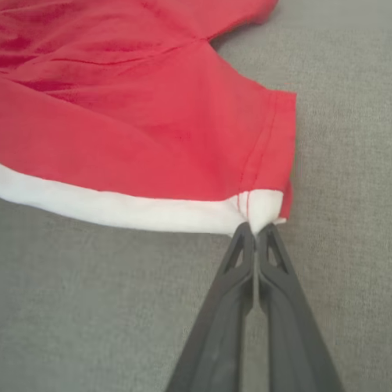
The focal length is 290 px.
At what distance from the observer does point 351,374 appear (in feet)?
0.451

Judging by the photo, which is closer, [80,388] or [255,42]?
[80,388]

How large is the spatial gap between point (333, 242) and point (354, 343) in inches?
2.47

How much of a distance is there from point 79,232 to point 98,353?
8.5 cm

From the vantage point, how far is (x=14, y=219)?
249 mm

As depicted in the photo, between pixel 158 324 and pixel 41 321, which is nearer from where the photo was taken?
pixel 158 324

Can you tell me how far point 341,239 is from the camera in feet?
0.550

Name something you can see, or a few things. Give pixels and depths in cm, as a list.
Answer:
- garment (126, 126): 23.7 cm

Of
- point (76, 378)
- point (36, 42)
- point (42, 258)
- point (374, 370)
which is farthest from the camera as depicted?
point (36, 42)

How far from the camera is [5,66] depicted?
316 mm

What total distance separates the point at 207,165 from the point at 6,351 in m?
0.187

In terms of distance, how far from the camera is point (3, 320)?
222 mm

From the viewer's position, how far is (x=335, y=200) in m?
0.180

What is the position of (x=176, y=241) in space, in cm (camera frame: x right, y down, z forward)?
(-1.3, 3.1, 20.1)

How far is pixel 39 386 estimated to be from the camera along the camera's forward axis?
0.643 feet

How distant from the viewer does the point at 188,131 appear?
0.225 metres

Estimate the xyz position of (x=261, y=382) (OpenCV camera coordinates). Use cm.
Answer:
(3.6, 10.6, 14.7)

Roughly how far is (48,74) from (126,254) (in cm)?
18.3
